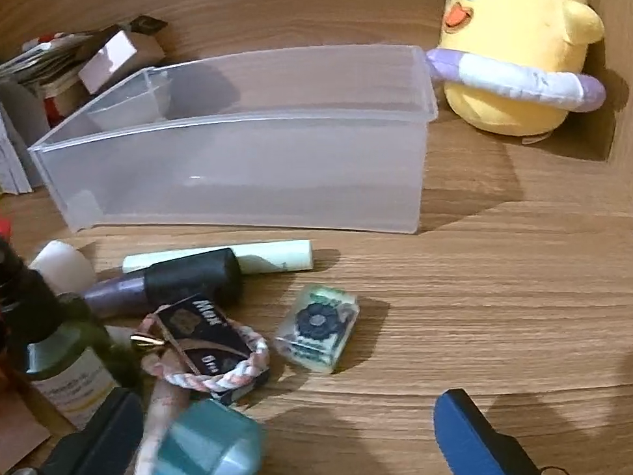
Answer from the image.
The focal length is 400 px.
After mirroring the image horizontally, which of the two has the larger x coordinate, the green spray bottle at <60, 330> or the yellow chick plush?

the green spray bottle

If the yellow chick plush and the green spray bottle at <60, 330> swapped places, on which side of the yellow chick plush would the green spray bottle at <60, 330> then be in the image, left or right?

right

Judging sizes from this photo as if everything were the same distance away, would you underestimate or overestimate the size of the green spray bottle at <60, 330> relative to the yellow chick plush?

overestimate

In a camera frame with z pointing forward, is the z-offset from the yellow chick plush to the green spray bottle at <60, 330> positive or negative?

negative

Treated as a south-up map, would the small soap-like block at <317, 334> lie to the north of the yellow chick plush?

yes

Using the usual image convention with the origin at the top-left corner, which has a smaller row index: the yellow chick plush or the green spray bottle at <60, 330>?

the yellow chick plush

